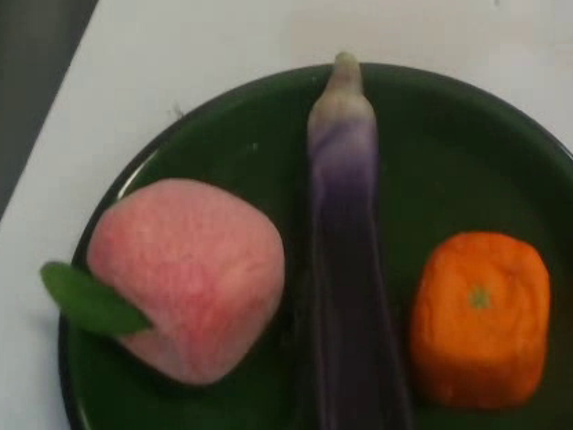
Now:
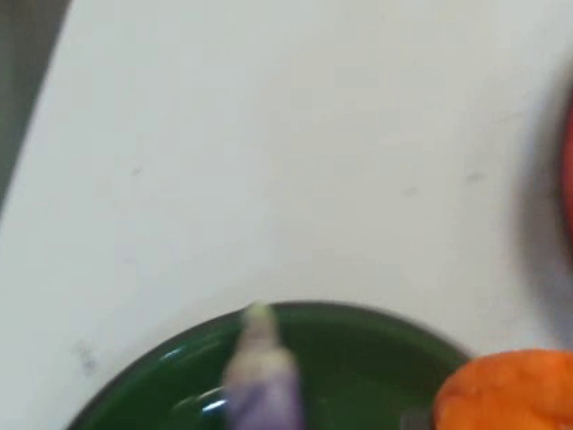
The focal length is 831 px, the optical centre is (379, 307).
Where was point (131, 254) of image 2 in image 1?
[219, 24]
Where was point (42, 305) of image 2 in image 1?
[129, 56]
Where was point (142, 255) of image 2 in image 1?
[230, 26]
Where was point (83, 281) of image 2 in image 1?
[171, 41]
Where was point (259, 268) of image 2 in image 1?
[340, 50]
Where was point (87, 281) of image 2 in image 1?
[175, 41]
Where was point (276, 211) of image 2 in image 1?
[360, 5]
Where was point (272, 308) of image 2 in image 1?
[358, 64]
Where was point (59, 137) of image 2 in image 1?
out of view
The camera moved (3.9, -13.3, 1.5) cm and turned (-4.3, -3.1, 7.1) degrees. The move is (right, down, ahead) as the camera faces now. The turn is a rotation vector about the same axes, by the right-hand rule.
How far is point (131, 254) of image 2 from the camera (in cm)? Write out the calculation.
Same point in image 1: (219, 24)
Lens distortion: small
Corrected for the turn = (219, 24) rotated by (4.3, 3.1, -7.1) degrees = (223, -24)
Parallax in y = -24 - 254 = -278 px
Pixels from centre = -24 - 307 = -331 px
Depth = (focal length * move down - pixels from centre * move ahead) / parallax = (831 * (-13.3) - (-331) * 1.5) / (-278) = (-11052.3 - (-496.5)) / (-278) = -10555.8 / (-278) = 38.0 cm
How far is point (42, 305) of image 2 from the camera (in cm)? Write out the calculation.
Same point in image 1: (129, 56)
Lens distortion: small
Corrected for the turn = (129, 56) rotated by (4.3, 3.1, -7.1) degrees = (139, 22)
Parallax in y = 22 - 305 = -283 px
Pixels from centre = 22 - 307 = -285 px
Depth = (focal length * move down - pixels from centre * move ahead) / parallax = (831 * (-13.3) - (-285) * 1.5) / (-283) = (-11052.3 - (-427.5)) / (-283) = -10624.8 / (-283) = 37.5 cm
